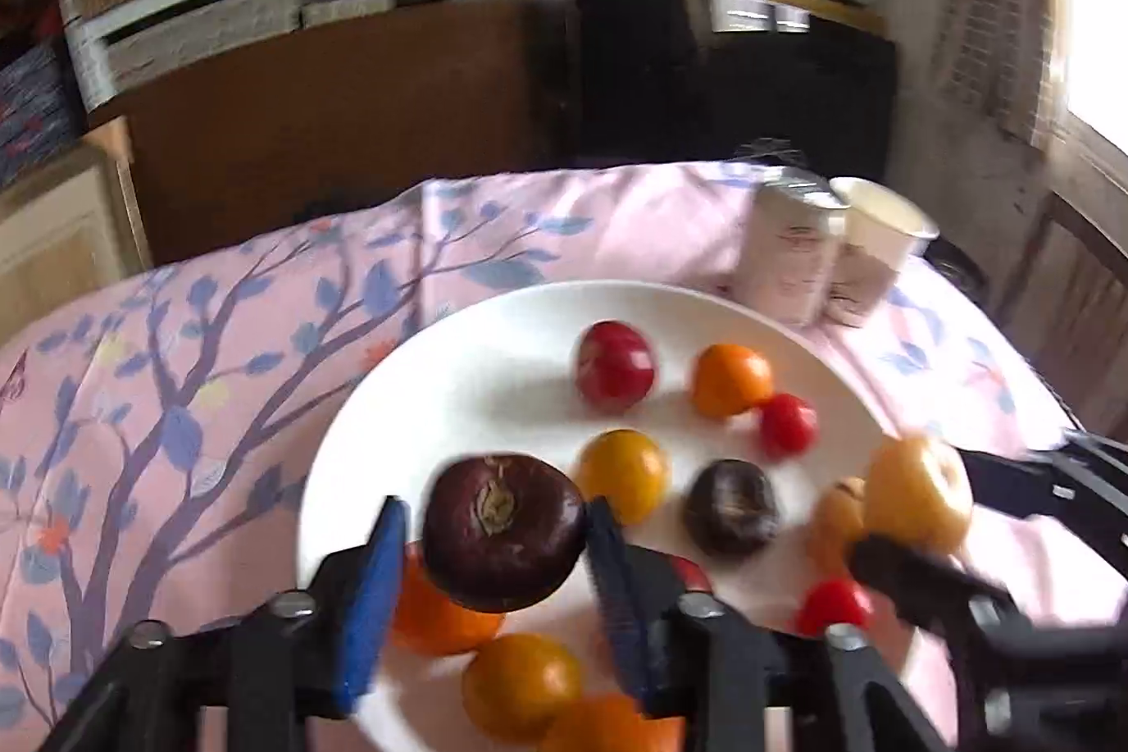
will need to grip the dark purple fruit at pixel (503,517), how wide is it 36mm
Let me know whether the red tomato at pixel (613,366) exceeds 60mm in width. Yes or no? No
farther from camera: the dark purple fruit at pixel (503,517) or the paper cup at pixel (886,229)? The paper cup
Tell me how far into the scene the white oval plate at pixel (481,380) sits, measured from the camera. 243mm
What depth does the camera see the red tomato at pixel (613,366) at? 213mm
